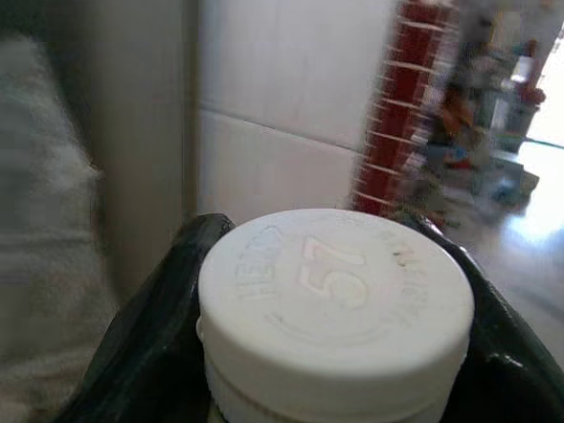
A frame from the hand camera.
1. Tell me the distance from the viewpoint to the surface at (246, 130).
a. 636 mm b. 407 mm
a. 636 mm
2. Please compare the surface at (223, 415) and the surface at (417, 44) and say which is nearer to the camera.
a. the surface at (417, 44) b. the surface at (223, 415)
b. the surface at (223, 415)
3. Is the gap between the camera and the surface at (426, 89) smaller than 780 mm?
a. Yes b. No
a. Yes
4. Is the bottle @ (338, 312) more than 100 mm from where the picture was taken?
a. Yes b. No
b. No
